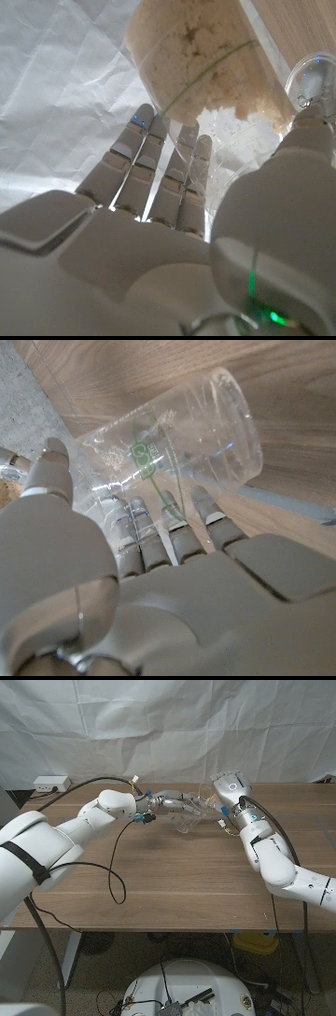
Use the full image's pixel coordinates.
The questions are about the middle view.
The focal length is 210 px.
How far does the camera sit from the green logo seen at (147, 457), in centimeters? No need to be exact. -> 12 cm.
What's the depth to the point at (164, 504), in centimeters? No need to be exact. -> 13 cm.
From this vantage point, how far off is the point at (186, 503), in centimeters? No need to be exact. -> 13 cm.
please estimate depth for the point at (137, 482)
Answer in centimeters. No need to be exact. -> 12 cm.
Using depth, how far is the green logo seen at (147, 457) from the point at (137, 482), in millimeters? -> 14 mm.
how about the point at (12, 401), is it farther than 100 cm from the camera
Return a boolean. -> False
